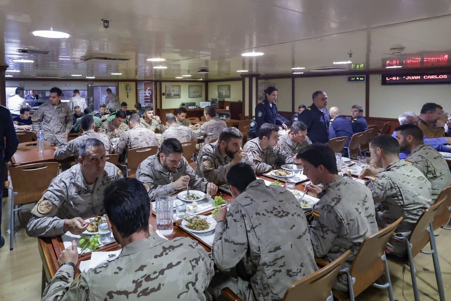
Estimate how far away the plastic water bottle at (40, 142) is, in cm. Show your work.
Edges: (40, 129), (40, 152)
True size ~ 35.2 cm
Size in the image = 152 - 129 = 23 px
Focal length ~ 300 px
Depth = focal length * true size / size in the image = 300 * 35.2 / 23 = 459.1 cm
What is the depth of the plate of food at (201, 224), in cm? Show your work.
Edges: (181, 223), (216, 223)
True size ~ 24.3 cm
Size in the image = 216 - 181 = 35 px
Depth = focal length * true size / size in the image = 300 * 24.3 / 35 = 208.3 cm
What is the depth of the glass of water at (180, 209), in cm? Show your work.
Edges: (180, 200), (181, 218)
True size ~ 14.1 cm
Size in the image = sqrt((181 - 180)**2 + (218 - 200)**2) = 18 px
Depth = focal length * true size / size in the image = 300 * 14.1 / 18 = 235.0 cm
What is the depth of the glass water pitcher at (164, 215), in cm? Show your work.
Edges: (163, 195), (165, 235)
True size ~ 26.3 cm
Size in the image = sqrt((165 - 163)**2 + (235 - 195)**2) = 40 px
Depth = focal length * true size / size in the image = 300 * 26.3 / 40 = 197.2 cm
